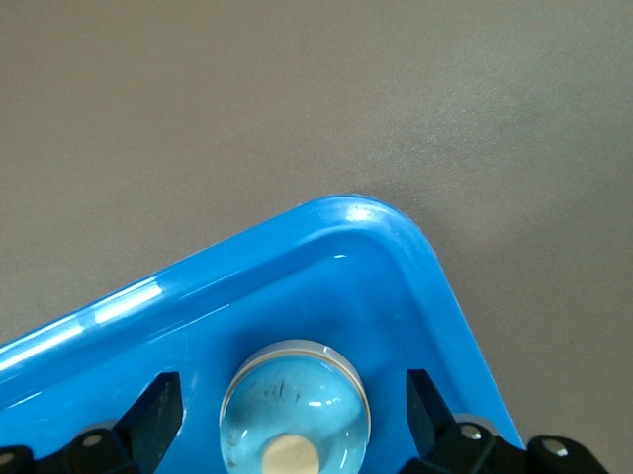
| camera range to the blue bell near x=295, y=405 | 14cm |
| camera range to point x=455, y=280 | 17cm |
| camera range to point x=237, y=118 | 18cm |
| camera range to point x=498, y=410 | 14cm |
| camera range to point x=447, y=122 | 18cm |
